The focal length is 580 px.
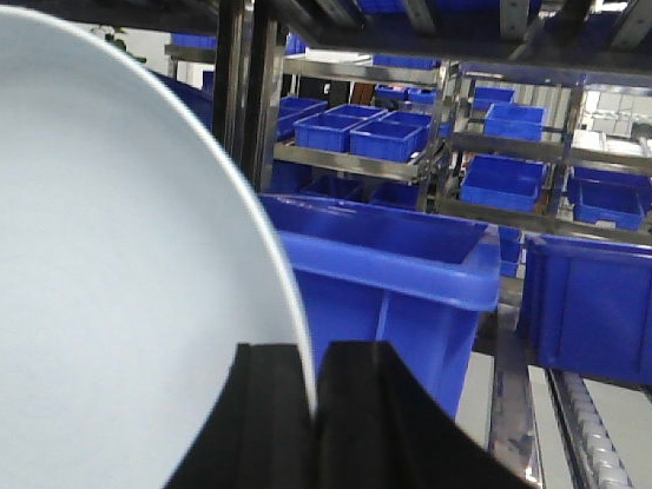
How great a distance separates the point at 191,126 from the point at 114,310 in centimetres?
5.9

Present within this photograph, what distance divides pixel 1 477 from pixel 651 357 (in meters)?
0.829

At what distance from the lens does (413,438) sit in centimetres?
8.4

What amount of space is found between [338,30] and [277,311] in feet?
3.327

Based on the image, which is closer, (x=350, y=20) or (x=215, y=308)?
(x=215, y=308)

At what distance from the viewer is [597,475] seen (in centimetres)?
52.7

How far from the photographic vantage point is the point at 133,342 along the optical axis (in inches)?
6.14

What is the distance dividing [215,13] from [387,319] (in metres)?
0.825

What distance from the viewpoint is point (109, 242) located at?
0.155 m

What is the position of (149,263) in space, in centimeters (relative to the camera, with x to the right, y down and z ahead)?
(-4.6, 0.5, 15.2)

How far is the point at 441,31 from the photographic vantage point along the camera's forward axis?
1.009 metres

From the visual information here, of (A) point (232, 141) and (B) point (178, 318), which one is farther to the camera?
(A) point (232, 141)

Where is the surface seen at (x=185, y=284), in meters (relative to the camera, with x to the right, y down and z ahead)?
(-0.036, 0.010, 0.149)

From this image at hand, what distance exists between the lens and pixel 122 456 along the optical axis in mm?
157

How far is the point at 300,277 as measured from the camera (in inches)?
13.17

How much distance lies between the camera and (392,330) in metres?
0.329

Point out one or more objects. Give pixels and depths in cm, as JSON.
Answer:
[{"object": "plate", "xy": [74, 291], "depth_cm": 15.9}, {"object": "roller track", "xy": [592, 456], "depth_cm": 56.3}]
